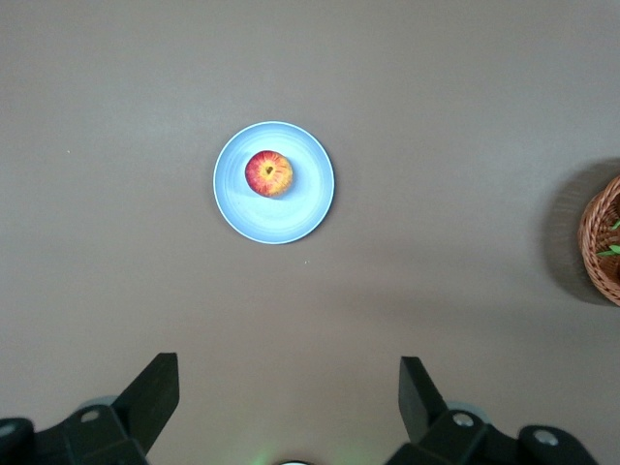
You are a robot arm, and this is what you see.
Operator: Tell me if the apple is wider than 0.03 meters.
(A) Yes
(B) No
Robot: A
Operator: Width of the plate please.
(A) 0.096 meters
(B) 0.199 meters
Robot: B
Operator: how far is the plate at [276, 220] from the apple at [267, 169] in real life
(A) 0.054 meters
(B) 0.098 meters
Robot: B
